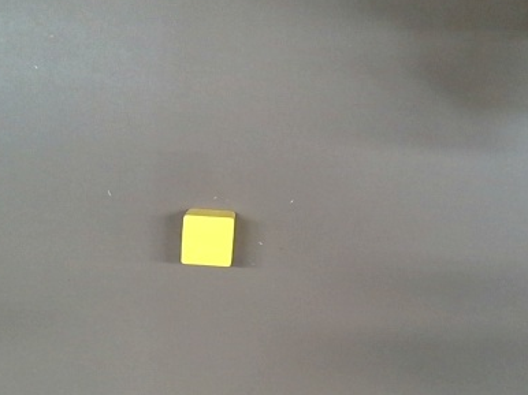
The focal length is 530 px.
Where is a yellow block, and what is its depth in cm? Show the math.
Pixel: (207, 234)
Endpoints: (206, 264), (209, 209)
Size in the image = sqrt((209 - 206)^2 + (264 - 209)^2) = 55 px
Actual size ≈ 5.4 cm
Distance from the camera = focal length * actual size / size in the image = 530 * 5.4 / 55 = 52.0 cm
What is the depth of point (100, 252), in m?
0.572
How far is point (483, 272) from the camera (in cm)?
57.7
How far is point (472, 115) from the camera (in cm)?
54.2
